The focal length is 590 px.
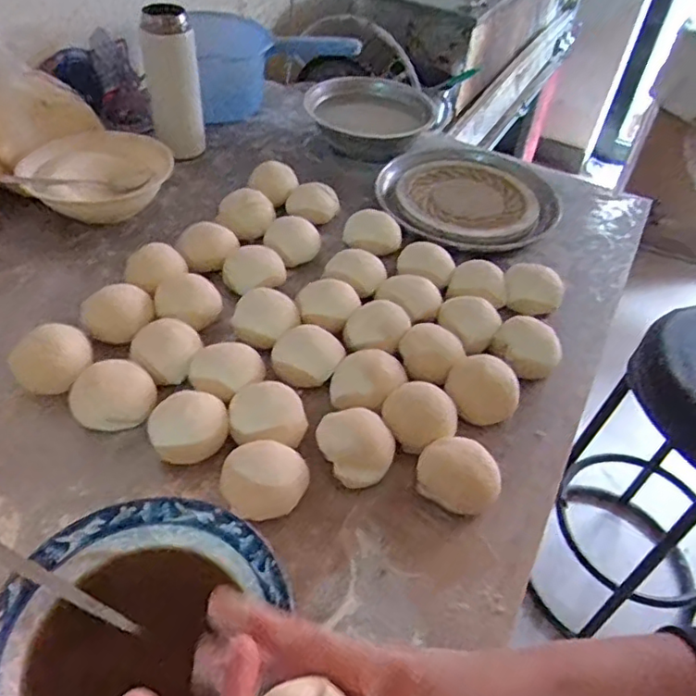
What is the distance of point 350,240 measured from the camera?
696mm

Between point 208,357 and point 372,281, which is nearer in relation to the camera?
point 208,357

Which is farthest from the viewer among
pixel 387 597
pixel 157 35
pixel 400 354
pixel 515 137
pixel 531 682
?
pixel 515 137

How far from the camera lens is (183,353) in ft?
1.744

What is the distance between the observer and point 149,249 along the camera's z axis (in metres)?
0.606

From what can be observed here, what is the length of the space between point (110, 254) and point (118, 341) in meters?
0.141

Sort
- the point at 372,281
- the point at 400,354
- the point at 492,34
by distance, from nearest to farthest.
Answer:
the point at 400,354
the point at 372,281
the point at 492,34

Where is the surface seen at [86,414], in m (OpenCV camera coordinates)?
(-0.213, 0.054, 0.488)

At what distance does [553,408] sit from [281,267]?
1.012ft

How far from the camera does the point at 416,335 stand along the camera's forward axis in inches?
22.04

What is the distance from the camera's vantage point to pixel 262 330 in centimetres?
55.5

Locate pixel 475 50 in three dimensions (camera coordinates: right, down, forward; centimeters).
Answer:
(25.3, -59.1, 116.5)

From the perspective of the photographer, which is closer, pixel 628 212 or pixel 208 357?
pixel 208 357

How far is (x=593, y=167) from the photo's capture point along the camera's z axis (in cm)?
260.8

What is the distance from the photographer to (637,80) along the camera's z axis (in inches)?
77.12

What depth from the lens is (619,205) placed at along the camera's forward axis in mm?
810

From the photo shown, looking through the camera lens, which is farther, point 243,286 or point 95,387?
point 243,286

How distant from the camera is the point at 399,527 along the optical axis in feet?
1.502

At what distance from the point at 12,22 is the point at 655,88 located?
74.83 inches

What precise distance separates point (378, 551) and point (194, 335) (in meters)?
0.249

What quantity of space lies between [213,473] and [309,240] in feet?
0.967

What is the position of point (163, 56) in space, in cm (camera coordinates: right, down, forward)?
(-22.2, -35.0, 71.1)

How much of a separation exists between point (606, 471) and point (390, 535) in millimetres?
1149
